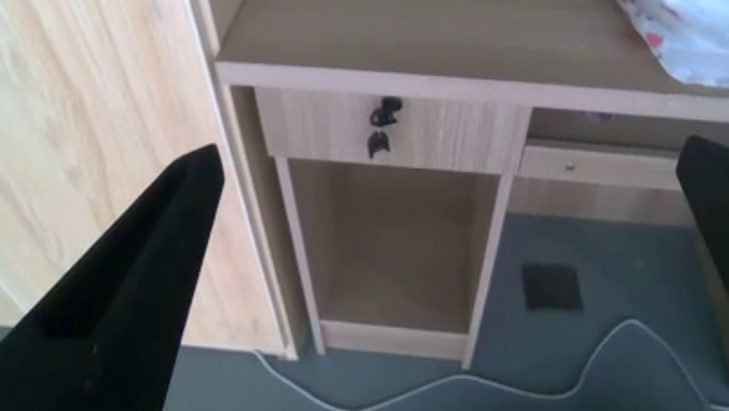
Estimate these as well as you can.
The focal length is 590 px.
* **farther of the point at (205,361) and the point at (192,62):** The point at (205,361)
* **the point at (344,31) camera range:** 23.5 inches
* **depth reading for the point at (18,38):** 22.3 inches
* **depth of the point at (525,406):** 40.0 inches
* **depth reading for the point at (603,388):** 40.6 inches
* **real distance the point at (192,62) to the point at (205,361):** 26.1 inches
